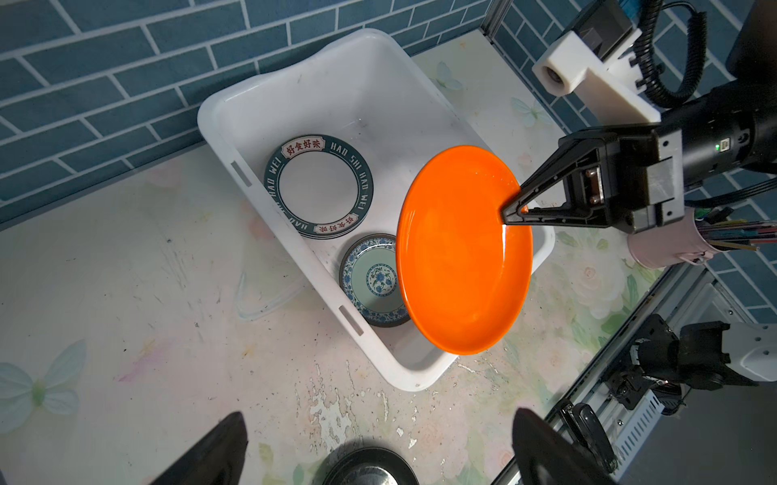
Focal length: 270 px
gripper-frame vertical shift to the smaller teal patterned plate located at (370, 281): 143 mm down
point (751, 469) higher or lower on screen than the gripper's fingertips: lower
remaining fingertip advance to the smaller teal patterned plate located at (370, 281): 339 mm
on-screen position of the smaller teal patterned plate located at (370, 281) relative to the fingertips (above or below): above
